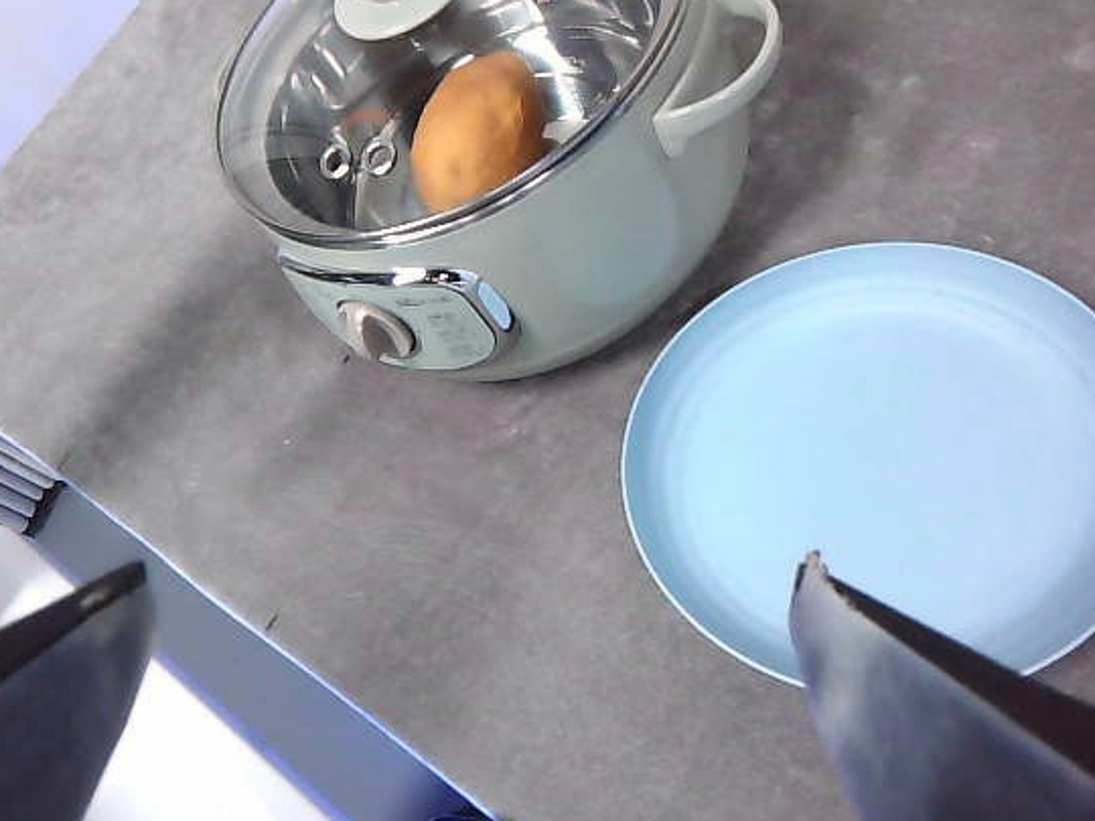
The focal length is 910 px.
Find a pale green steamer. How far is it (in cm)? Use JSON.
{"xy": [582, 230], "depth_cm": 38.2}
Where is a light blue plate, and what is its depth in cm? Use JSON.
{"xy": [877, 444], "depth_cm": 38.7}
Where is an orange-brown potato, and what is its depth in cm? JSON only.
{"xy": [477, 126], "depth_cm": 43.6}
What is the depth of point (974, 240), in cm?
41.6
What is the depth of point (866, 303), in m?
0.415
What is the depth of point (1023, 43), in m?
0.453
